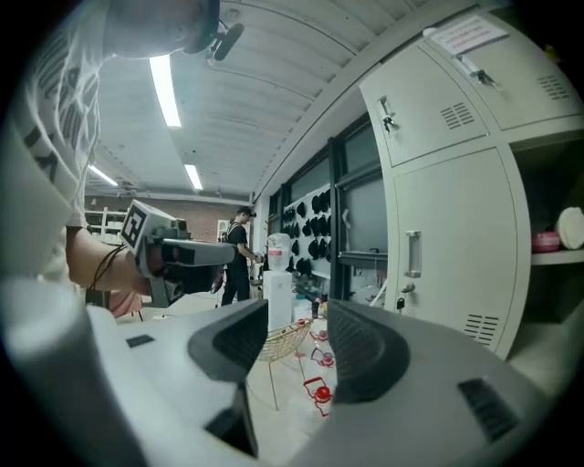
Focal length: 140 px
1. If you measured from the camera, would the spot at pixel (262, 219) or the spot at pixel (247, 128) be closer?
the spot at pixel (247, 128)
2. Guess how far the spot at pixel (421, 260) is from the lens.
0.24m
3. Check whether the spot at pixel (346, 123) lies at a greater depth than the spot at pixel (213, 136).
no
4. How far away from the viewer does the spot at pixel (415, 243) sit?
0.26m
